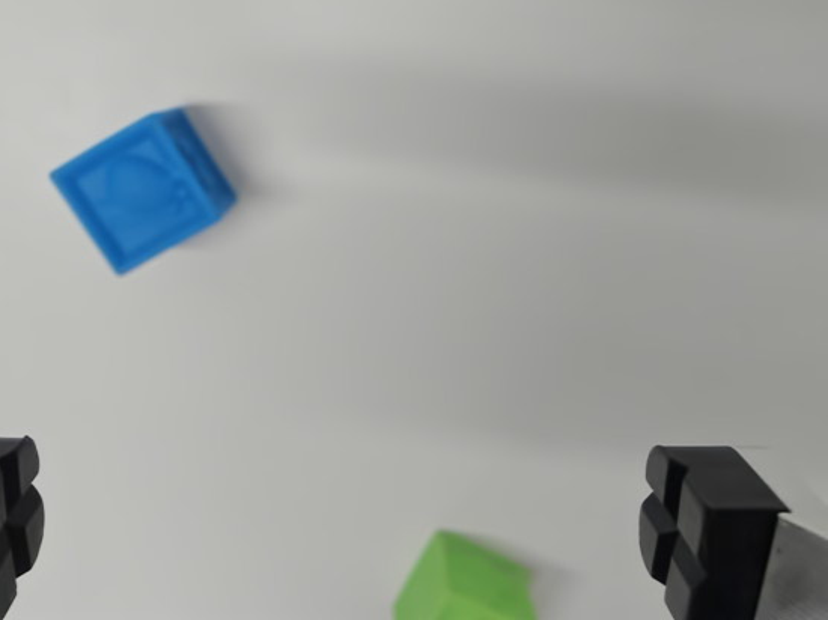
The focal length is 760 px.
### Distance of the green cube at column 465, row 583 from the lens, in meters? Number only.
0.390

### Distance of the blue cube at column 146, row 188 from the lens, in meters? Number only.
0.339

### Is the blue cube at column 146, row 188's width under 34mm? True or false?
false

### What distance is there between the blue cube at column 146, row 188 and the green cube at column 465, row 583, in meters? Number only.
0.251

